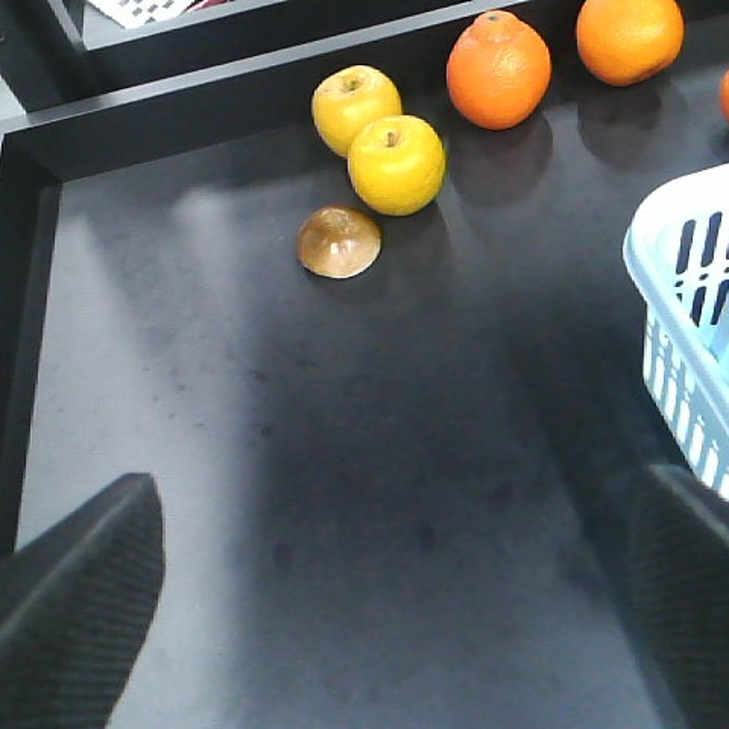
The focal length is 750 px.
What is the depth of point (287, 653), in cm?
44.5
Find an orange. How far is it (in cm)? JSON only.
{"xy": [500, 67], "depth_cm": 64.0}
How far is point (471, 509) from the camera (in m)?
0.481
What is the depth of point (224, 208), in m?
0.688
